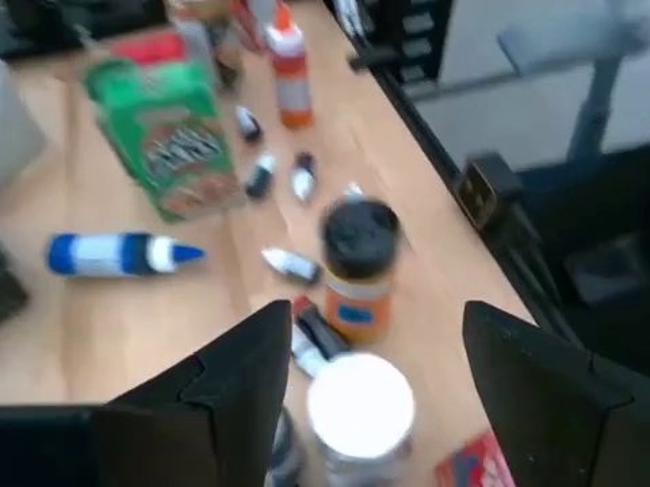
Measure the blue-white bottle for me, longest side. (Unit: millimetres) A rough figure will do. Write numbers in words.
One hundred nineteen millimetres
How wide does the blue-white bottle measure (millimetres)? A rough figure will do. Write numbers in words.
Thirty-three millimetres
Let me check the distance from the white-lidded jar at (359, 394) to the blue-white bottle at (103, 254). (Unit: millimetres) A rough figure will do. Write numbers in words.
Two hundred forty-two millimetres
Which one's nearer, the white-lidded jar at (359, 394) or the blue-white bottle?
The white-lidded jar
